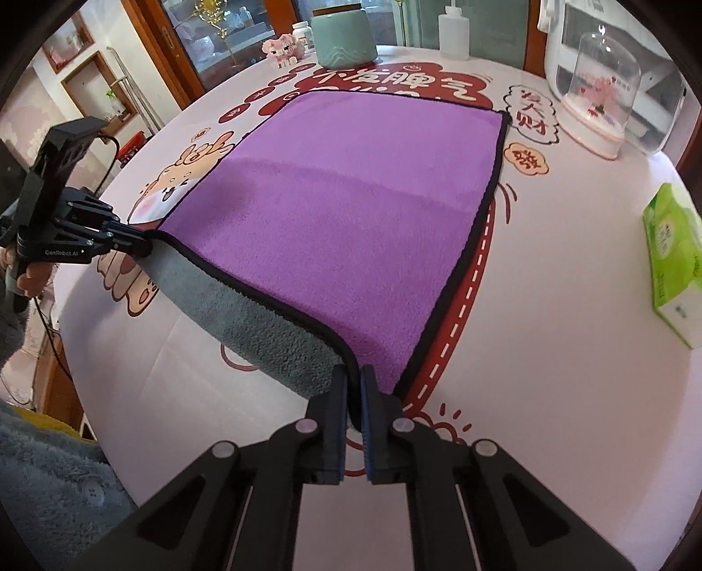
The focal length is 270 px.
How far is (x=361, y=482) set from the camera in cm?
12.4

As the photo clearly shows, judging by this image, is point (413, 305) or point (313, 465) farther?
point (413, 305)

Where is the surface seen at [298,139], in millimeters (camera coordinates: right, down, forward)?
(-58, -175, 249)

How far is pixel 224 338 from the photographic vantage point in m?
0.162

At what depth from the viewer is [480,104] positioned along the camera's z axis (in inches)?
9.85

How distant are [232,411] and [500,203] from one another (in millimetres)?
249

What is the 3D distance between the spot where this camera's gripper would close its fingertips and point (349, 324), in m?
0.037

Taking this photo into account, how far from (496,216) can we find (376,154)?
0.118 metres

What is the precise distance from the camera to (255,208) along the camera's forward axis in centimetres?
21.3

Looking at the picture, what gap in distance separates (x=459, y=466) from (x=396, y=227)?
15.5 cm

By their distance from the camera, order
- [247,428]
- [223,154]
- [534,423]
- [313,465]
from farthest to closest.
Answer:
[223,154], [247,428], [534,423], [313,465]

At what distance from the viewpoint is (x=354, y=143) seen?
229 millimetres

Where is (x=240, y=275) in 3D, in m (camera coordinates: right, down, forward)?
(-0.083, -0.020, 0.186)

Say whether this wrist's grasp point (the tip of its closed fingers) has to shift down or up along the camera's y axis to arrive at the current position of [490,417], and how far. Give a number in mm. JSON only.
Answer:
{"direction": "down", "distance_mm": 28}

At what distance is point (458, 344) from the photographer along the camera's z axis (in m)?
0.147

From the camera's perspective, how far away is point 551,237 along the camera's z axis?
0.532 feet

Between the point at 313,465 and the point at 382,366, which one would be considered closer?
the point at 313,465

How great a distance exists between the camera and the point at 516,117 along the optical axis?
232mm

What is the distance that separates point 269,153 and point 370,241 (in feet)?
0.560

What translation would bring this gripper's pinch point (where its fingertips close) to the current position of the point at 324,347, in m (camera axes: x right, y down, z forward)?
(-0.015, -0.014, 0.002)

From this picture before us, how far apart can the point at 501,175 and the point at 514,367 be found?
6.53 inches

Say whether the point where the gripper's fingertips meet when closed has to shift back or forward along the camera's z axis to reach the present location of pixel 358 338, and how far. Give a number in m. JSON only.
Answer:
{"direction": "forward", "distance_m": 0.025}

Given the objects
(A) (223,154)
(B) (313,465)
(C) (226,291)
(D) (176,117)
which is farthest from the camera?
(D) (176,117)

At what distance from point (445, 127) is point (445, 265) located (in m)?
0.172

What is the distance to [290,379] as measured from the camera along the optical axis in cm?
13.6

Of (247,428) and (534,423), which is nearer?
(534,423)

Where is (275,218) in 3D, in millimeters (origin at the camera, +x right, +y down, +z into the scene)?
(-62, -67, 203)
